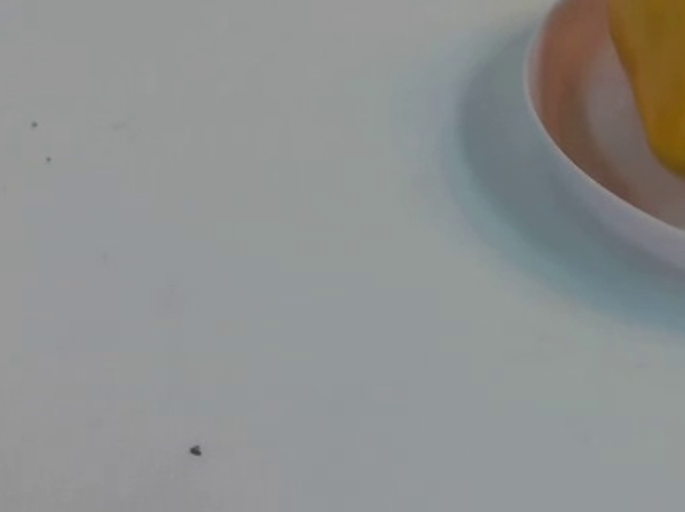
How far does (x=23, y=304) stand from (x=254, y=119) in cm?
9.8

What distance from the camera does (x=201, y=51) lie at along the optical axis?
42.0cm

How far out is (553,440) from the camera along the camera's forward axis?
27.6cm

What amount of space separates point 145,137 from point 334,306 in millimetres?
102

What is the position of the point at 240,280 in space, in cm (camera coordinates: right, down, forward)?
(-2.8, 0.7, 33.0)

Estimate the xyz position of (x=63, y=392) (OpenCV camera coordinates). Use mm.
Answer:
(-68, 34, 304)

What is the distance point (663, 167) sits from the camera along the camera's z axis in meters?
0.309

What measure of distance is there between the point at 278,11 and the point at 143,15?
4.8 centimetres

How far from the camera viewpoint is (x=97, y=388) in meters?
0.304

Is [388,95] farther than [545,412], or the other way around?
[388,95]

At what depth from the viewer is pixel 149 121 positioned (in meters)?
0.391

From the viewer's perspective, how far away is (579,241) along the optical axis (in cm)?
32.8

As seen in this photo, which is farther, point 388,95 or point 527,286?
point 388,95

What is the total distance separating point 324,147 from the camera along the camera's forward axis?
0.372 meters

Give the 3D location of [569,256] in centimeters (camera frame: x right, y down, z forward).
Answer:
(6.1, 0.0, 32.4)

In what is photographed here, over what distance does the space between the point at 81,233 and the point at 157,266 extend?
2.8cm

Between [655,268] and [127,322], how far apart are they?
0.140m

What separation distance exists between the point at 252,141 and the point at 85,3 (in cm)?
11.3

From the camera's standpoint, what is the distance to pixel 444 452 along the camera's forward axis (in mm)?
277

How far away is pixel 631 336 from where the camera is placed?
299 millimetres

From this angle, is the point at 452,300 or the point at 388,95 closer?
the point at 452,300
